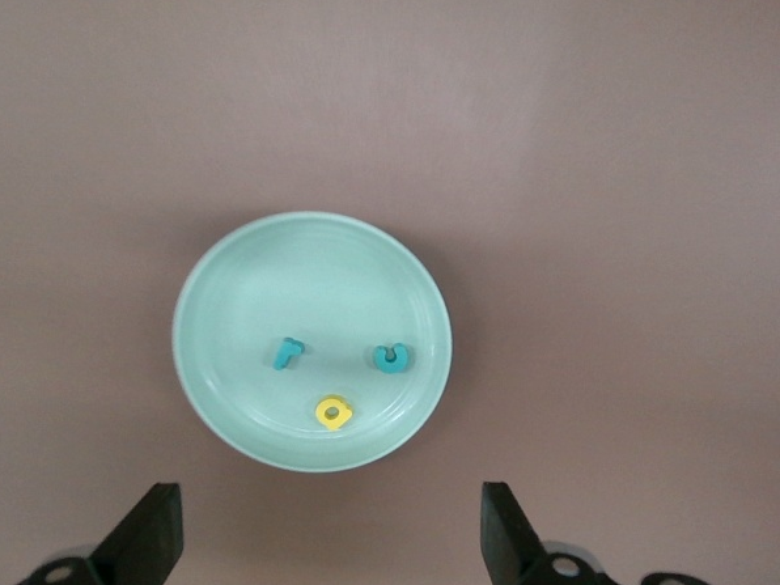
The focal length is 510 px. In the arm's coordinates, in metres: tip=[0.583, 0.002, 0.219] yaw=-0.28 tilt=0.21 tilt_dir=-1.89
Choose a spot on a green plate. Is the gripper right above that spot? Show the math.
Green plate: pixel (325, 282)
Going straight down, the gripper lands at: (353, 298)
Gap right in the picture ≈ -0.020 m
Gap up in the picture ≈ 0.013 m
Picture right, in the arm's axes = (cos(yaw), sin(yaw)) = (cos(-0.28), sin(-0.28)) = (0.961, -0.276)
Picture up, in the arm's axes = (-sin(yaw), cos(yaw)) = (0.276, 0.961)
Move = gap right × picture right + gap up × picture up = -0.020 × (0.961, -0.276) + 0.013 × (0.276, 0.961) = (-0.016, 0.018) m
Goal = tip + move = (0.583, 0.002) + (-0.016, 0.018) = (0.567, 0.020) m
Length of the move = √((-0.016)² + 0.018²) = 0.024 m
Lined up (within 0.02 m)? 0.024 ≥ 0.02, so no
